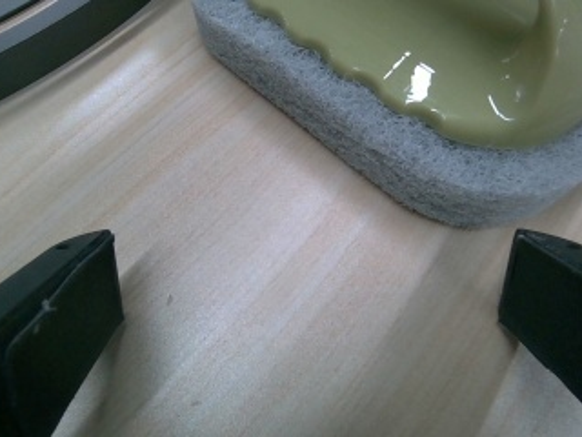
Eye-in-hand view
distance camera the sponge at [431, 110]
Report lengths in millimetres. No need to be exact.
95 mm
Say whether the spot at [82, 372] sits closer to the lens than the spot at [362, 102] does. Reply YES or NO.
YES
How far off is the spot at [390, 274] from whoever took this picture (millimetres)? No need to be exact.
103 mm
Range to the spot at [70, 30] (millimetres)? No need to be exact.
126 mm
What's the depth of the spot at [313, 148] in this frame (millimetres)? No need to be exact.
119 mm
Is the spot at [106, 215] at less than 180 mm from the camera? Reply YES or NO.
YES
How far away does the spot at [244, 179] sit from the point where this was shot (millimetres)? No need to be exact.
113 mm
